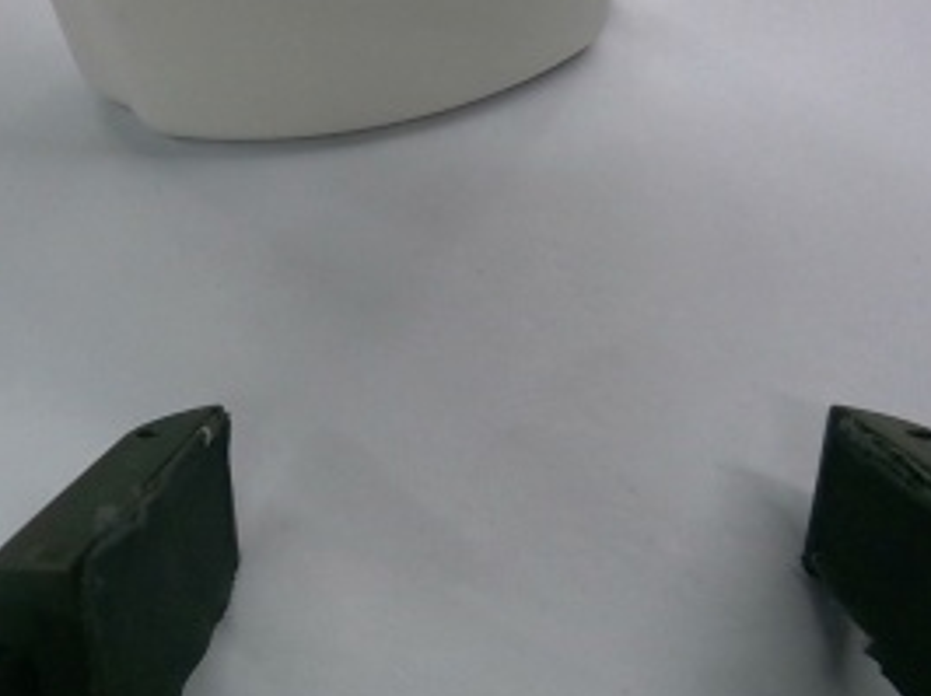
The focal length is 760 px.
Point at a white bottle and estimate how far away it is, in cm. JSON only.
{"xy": [232, 64], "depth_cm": 12.2}
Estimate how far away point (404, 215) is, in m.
0.130
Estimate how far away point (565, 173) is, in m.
0.134
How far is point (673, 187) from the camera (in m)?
0.133
